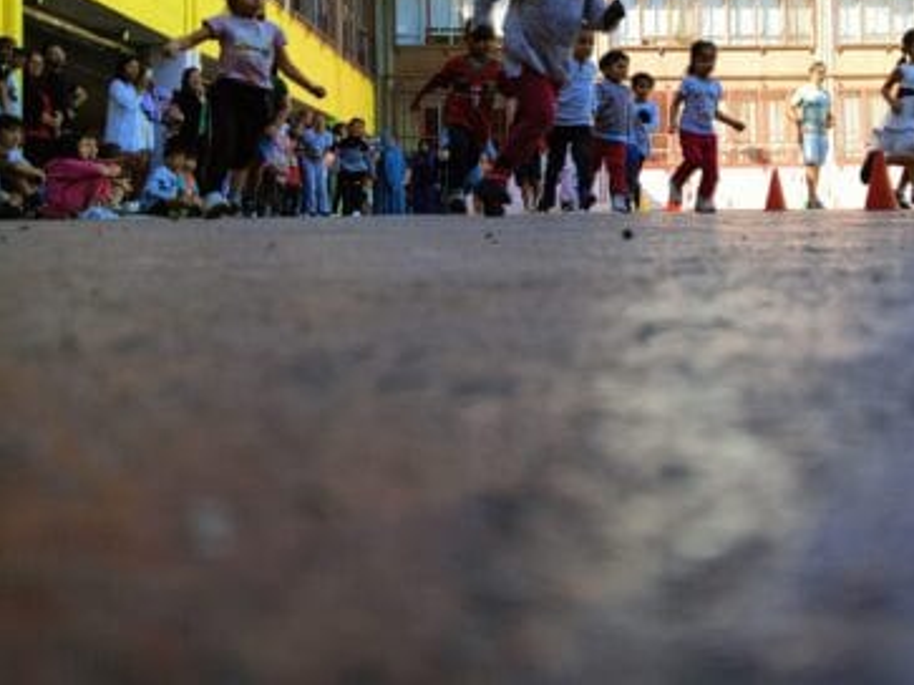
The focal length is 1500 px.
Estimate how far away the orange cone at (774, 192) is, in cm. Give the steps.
Opposite edges: (775, 167), (775, 212)
Physical size ≈ 35.0 cm
Apparent size = 212 - 167 = 45 px
Distance from the camera = focal length * physical size / apparent size = 1500 * 35.0 / 45 = 1166.7 cm
